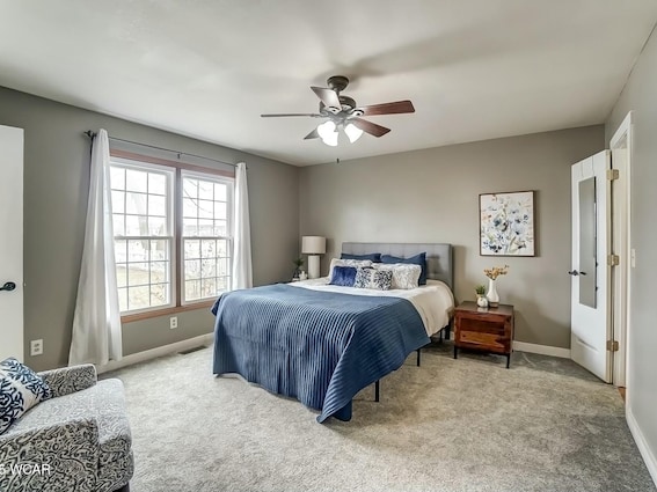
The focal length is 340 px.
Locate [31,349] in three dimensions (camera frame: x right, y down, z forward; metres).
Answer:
(-2.56, 0.89, 2.99)

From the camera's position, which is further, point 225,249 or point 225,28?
point 225,249

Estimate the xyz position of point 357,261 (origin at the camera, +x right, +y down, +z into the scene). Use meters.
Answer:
(0.40, 0.20, 4.61)

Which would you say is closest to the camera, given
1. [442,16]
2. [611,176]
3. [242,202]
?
[442,16]

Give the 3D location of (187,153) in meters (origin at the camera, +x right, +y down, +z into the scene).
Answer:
(-1.72, -1.13, 4.18)

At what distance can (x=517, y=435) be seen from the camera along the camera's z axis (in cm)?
223

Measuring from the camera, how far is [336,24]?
1.96m

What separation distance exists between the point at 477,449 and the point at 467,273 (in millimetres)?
2579

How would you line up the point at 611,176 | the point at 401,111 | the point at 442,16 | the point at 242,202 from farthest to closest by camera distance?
the point at 242,202
the point at 611,176
the point at 401,111
the point at 442,16

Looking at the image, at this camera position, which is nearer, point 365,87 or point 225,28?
point 225,28

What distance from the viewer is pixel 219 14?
74.0 inches

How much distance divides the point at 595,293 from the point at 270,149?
410 cm

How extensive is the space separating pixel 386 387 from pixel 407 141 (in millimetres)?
2943

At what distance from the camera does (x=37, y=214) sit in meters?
3.00

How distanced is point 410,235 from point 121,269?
3570 mm

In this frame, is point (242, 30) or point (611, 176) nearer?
point (242, 30)

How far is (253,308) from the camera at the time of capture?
10.1 feet

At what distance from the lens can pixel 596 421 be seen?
2390 mm

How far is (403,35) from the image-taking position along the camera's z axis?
2050 mm

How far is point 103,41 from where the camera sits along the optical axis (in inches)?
84.8

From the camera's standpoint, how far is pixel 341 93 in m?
2.87

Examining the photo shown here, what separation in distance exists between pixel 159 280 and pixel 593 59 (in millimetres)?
4501

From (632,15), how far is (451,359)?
3146 mm
